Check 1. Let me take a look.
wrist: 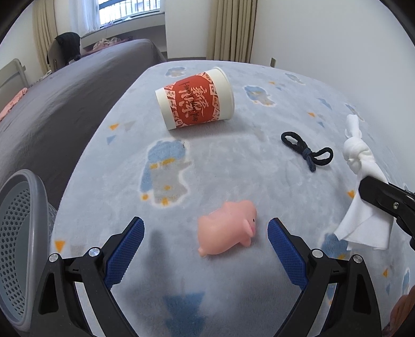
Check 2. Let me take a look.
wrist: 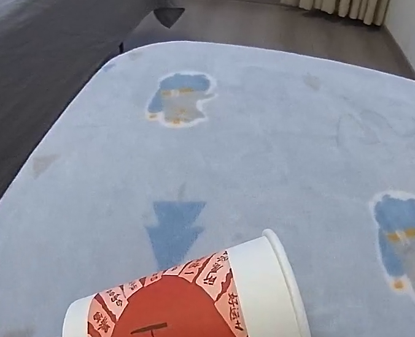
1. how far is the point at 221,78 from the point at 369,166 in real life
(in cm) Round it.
Approx. 16 cm
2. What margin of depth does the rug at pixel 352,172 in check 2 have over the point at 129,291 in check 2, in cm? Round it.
Approx. 13 cm
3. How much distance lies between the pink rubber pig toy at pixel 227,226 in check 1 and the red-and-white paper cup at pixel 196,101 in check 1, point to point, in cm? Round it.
Approx. 13 cm
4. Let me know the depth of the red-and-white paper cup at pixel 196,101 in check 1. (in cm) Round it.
Approx. 16 cm
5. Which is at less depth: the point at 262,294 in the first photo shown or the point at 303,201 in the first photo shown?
The point at 262,294 in the first photo shown
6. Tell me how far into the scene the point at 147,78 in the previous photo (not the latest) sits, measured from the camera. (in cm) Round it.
Approx. 33 cm
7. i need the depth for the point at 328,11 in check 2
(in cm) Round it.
Approx. 176 cm
